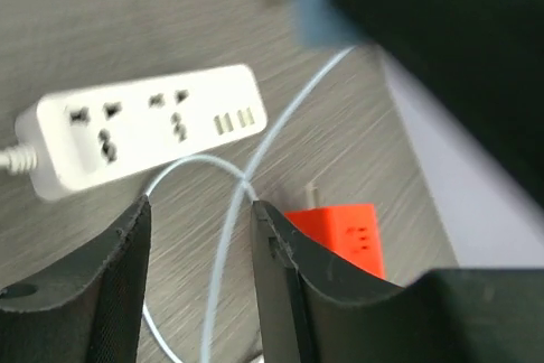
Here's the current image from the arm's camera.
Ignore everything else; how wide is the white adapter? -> About 0.049 metres
